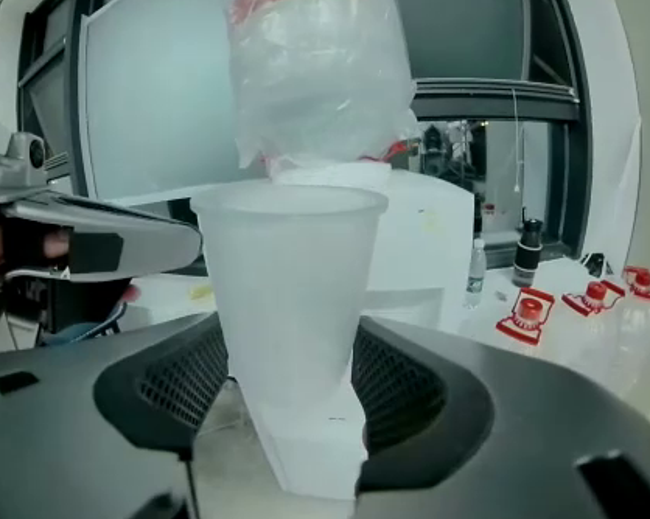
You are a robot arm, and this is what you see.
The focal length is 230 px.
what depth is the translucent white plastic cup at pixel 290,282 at 6.5 cm
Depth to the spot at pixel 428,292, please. 25.4 cm
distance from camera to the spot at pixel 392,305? 28.9 cm
